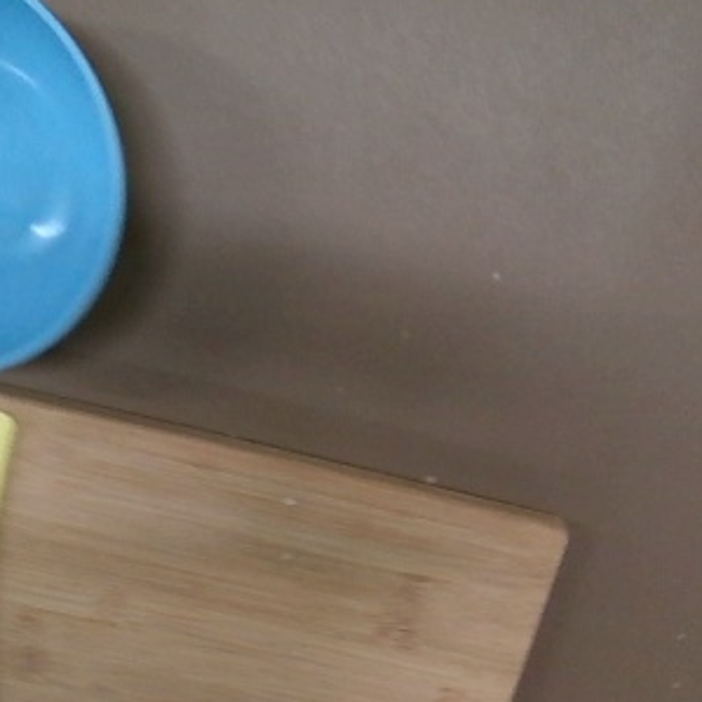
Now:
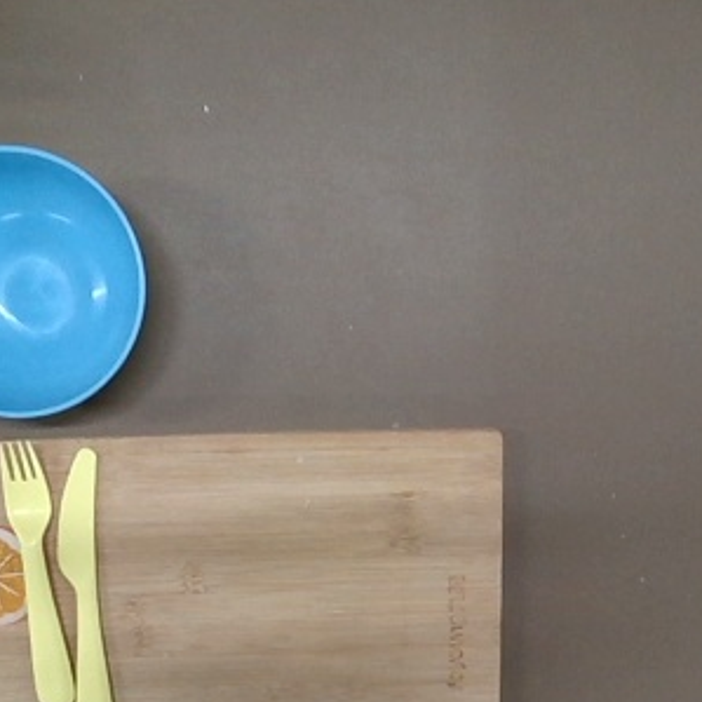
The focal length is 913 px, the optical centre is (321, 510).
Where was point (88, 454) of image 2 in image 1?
[2, 419]
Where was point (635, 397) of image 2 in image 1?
out of view
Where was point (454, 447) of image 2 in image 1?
[499, 536]
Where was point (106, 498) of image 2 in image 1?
[18, 482]
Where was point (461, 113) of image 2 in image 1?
[659, 66]
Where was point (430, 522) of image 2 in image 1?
[439, 617]
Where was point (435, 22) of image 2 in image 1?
out of view
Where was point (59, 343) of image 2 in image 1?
out of view
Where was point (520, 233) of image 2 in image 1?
[683, 269]
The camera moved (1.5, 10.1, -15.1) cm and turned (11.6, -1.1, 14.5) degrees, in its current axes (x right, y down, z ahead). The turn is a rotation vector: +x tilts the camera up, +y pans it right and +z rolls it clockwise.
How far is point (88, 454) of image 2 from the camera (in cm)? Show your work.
In image 1: (2, 419)
Lens distortion: small
Corrected for the turn = (2, 419) rotated by (-11.6, 1.1, -14.5) degrees = (29, 684)
Disparity in y = 684 - 454 = 230 px
Pixels from centre = 684 - 510 = 174 px
Depth = (focal length * move down - pixels from centre * move ahead) / disparity = (913 * 10.1 - 174 * (-15.1)) / 230 = (9221.3 - (-2627.4)) / 230 = 11848.7 / 230 = 51.5 cm
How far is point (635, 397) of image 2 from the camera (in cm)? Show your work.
In image 1: out of view, so can't triangulate
Estimated depth: about 52.5 cm
